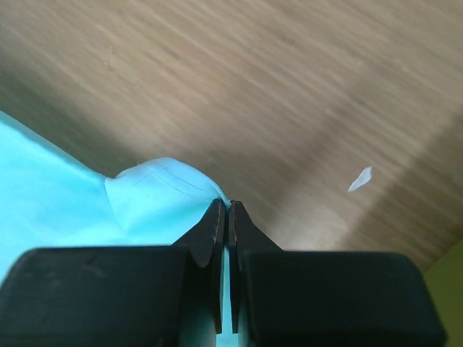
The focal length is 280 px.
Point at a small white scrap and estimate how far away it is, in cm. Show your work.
Position in the image: (365, 176)
Opposite edges: (353, 191), (372, 168)
Apparent size = sqrt((372 - 353)^2 + (191 - 168)^2) = 30 px
Actual size: about 2.8 cm
Distance from the camera = focal length * actual size / apparent size = 280 * 2.8 / 30 = 26.1 cm
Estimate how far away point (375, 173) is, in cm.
26.5
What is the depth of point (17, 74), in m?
0.34
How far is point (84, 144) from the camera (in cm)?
33.0
